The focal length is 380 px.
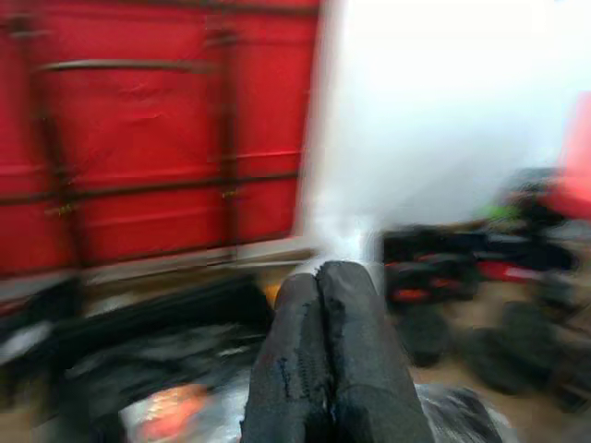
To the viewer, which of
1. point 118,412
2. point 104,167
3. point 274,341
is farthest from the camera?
point 104,167

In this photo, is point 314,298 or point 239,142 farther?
point 239,142

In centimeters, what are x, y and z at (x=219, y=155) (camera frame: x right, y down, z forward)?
(-20.3, -16.4, 92.0)

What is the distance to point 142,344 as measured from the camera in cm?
76.9

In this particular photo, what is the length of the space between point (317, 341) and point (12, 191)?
0.96 metres

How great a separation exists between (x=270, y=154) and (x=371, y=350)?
93.9 centimetres

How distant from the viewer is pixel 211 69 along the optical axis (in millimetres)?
809

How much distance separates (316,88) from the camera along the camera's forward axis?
3.056ft

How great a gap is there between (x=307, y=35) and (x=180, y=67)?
0.29 meters

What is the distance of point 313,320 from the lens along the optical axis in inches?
3.10

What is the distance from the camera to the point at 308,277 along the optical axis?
10.1cm

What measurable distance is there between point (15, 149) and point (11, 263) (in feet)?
0.95

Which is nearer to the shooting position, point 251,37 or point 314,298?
point 314,298

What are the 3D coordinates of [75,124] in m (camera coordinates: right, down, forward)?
(-0.476, -0.206, 0.779)

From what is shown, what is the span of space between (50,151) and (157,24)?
34.8 cm

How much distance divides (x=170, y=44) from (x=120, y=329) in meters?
0.60

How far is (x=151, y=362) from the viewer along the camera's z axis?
0.77 m

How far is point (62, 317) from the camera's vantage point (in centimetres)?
95.6

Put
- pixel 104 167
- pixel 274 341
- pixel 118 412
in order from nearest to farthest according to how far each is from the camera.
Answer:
pixel 274 341 < pixel 118 412 < pixel 104 167

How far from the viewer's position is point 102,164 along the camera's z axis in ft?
2.74

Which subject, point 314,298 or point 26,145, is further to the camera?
point 26,145

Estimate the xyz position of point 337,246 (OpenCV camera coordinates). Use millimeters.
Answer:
(106, 73, 1099)

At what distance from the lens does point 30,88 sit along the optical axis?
709 mm
